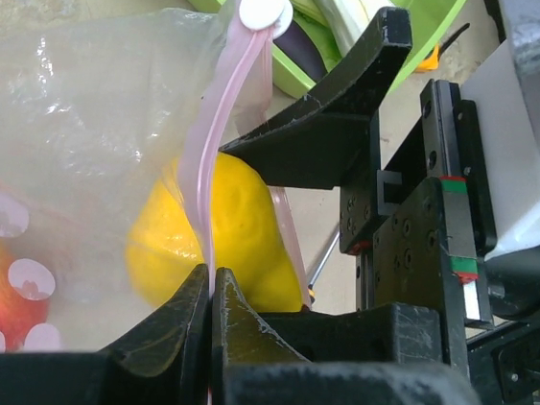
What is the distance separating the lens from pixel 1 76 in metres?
0.30

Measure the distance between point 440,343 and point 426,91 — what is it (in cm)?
8.7

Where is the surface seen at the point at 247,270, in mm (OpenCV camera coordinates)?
(-9, 27, 165)

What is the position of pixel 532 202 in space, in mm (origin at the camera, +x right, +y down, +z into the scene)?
(64, 0, 105)

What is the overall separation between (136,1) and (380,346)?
0.35m

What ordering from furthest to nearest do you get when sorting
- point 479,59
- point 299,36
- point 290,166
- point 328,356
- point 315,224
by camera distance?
point 479,59 > point 315,224 > point 299,36 > point 290,166 > point 328,356

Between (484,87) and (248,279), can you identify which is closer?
(484,87)

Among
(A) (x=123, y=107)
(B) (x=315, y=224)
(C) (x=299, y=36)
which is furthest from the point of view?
(B) (x=315, y=224)

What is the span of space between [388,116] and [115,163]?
298 mm

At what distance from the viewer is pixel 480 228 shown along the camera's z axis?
117 millimetres

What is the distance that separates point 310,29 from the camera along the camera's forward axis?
404mm

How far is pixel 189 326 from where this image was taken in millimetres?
88

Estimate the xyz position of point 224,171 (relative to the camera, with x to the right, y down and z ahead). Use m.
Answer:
(-0.019, -0.013, 0.169)

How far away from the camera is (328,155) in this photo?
7.61 inches

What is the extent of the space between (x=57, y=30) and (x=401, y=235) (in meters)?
0.32

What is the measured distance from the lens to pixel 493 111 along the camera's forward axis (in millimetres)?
125

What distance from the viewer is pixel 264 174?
0.676 feet

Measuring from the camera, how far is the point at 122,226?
0.31 m

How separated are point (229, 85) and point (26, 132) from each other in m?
0.24

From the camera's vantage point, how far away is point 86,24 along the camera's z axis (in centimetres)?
33.0

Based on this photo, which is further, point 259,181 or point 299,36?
point 299,36

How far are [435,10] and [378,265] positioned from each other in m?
0.33

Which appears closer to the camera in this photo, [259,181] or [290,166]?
[259,181]
